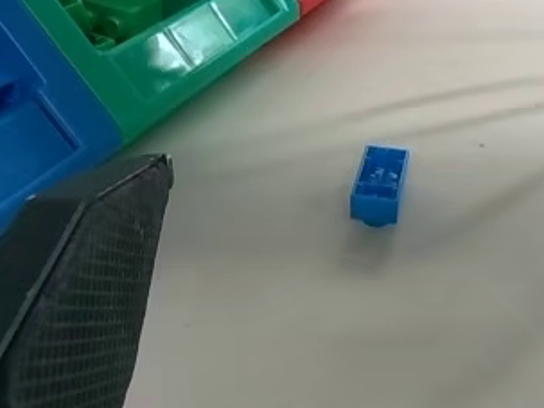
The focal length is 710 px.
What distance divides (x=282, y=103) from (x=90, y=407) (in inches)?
8.67

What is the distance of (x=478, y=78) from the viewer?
0.974ft

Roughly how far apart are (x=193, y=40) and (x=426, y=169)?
0.095 m

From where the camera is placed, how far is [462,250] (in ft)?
0.696

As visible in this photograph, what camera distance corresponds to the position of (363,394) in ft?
0.568

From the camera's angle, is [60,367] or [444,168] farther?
[444,168]

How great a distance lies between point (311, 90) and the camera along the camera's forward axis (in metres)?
0.294

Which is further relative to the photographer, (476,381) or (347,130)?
(347,130)

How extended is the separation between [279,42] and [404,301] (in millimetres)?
172

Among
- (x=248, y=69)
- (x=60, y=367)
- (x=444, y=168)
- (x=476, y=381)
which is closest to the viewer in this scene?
(x=60, y=367)

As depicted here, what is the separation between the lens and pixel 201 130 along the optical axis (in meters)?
0.274

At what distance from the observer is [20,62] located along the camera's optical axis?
0.675 feet

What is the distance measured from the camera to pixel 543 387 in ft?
0.559

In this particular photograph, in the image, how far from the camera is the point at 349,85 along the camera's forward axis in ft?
0.975

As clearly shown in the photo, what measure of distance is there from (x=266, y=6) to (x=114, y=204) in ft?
0.720

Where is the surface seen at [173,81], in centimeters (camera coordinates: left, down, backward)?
(3.3, -4.2, -24.2)

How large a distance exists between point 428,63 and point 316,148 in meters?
0.084

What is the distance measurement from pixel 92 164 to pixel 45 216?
138 millimetres

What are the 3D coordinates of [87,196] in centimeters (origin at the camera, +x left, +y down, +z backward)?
(2.0, -0.1, -8.0)

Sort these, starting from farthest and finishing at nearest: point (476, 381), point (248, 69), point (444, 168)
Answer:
point (248, 69), point (444, 168), point (476, 381)

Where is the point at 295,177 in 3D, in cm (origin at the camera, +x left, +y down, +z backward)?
(-0.8, -1.0, -24.7)

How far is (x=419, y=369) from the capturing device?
178 millimetres
